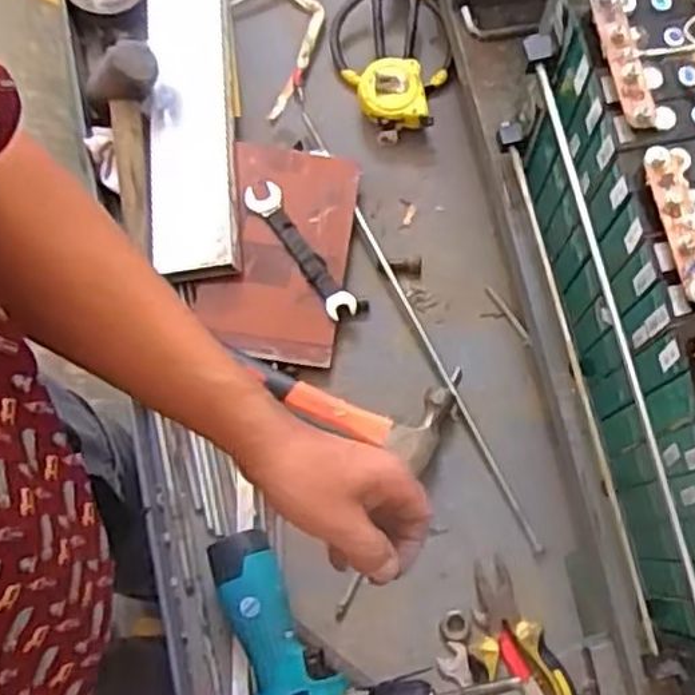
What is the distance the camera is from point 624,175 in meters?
0.529

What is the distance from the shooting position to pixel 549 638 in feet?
2.410

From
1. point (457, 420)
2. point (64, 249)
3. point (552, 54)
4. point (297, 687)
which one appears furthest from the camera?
point (457, 420)

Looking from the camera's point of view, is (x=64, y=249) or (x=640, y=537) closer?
(x=64, y=249)

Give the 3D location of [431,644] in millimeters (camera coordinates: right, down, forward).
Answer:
(79, 275, 736)

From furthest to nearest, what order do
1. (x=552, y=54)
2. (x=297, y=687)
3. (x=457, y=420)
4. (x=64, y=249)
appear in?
(x=457, y=420) → (x=297, y=687) → (x=552, y=54) → (x=64, y=249)

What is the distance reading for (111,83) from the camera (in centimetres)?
82.3

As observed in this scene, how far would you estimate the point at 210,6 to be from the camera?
0.861 m

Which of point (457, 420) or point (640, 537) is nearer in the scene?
point (640, 537)

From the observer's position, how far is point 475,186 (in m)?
0.836

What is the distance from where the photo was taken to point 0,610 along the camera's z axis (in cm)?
36.9

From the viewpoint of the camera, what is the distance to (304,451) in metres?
0.507

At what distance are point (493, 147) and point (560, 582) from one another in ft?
1.373

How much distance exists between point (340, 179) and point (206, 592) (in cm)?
41.4

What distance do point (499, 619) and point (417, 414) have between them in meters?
0.209

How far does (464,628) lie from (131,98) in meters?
0.593

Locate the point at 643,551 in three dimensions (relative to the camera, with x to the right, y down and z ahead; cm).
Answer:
(25.0, 17.2, 64.7)

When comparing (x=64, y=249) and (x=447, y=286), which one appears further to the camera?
(x=447, y=286)

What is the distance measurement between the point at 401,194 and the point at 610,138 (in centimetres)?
33.0

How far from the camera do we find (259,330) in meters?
0.790

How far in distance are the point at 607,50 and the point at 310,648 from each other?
0.538 metres

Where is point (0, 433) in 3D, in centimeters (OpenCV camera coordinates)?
(-14.6, 3.8, 37.5)

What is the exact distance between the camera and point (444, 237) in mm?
832
